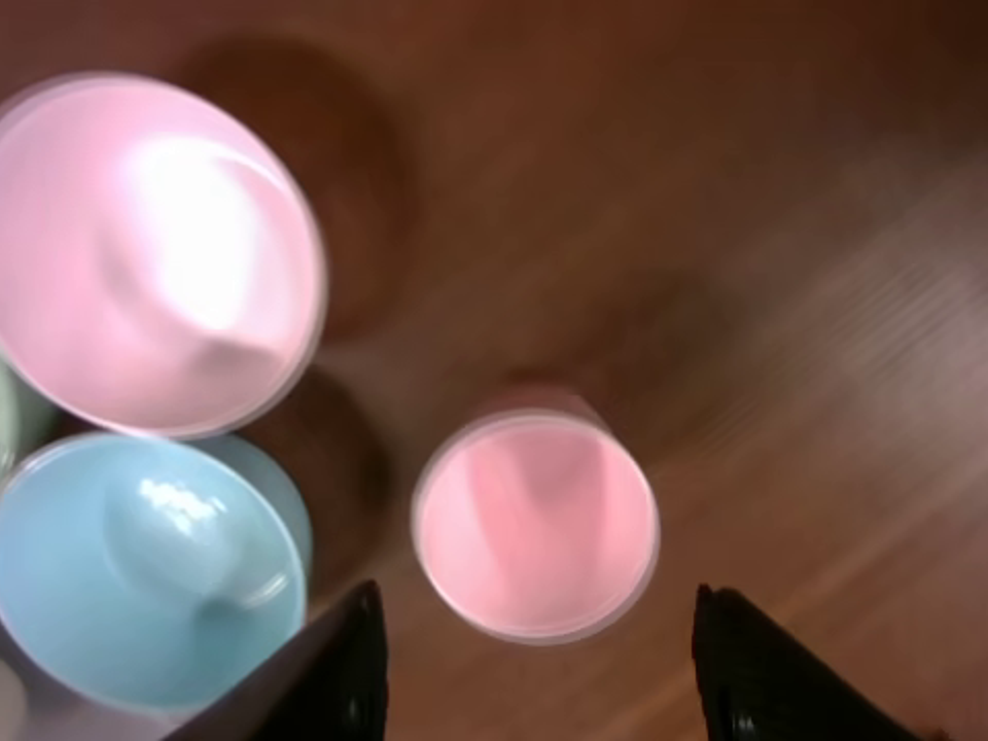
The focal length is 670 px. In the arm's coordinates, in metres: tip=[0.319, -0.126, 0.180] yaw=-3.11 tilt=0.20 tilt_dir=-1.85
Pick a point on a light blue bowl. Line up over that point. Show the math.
Light blue bowl: at (140, 554)
Going straight down, the gripper lands at: (532, 345)
Gap right in the picture ≈ -0.175 m
Gap up in the picture ≈ -0.096 m
Picture right, in the arm's axes = (cos(yaw), sin(yaw)) = (cos(-3.11), sin(-3.11)) = (-1.000, -0.032)
Picture up, in the arm's axes = (-sin(yaw), cos(yaw)) = (0.032, -1.000)
Move = gap right · picture right + gap up · picture up = -0.175 · (-1.000, -0.032) + (-0.096) · (0.032, -1.000) = (0.172, 0.102) m
New position = tip + move = (0.319, -0.126) + (0.172, 0.102) = (0.491, -0.024) m
Distance to move = √(0.172² + 0.102²) = 0.200 m
Already lined up (within 0.02 m)? 0.200 ≥ 0.02, so no
